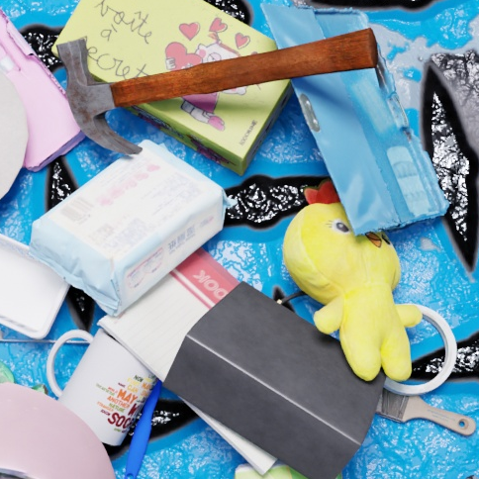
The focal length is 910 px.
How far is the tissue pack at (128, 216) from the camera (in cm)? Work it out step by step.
Endpoints: (62, 278), (194, 168)
Physical size ≈ 16.5 cm
Apparent size = sqrt((194 - 62)^2 + (278 - 168)^2) = 172 px
Depth = focal length * physical size / apparent size = 910 * 16.5 / 172 = 87.3 cm
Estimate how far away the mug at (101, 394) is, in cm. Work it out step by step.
Endpoints: (57, 340), (138, 418)
Physical size ≈ 11.0 cm
Apparent size = sqrt((138 - 57)^2 + (418 - 340)^2) = 112 px
Depth = focal length * physical size / apparent size = 910 * 11.0 / 112 = 89.4 cm
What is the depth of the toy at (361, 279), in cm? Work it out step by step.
Endpoints: (307, 189), (403, 380)
Physical size ≈ 20.5 cm
Apparent size = sqrt((403 - 307)^2 + (380 - 189)^2) = 214 px
Depth = focal length * physical size / apparent size = 910 * 20.5 / 214 = 87.2 cm
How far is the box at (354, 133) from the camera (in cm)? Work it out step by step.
Endpoints: (310, 9), (403, 226)
Physical size ≈ 22.8 cm
Apparent size = sqrt((403 - 310)^2 + (226 - 9)^2) = 236 px
Depth = focal length * physical size / apparent size = 910 * 22.8 / 236 = 87.9 cm
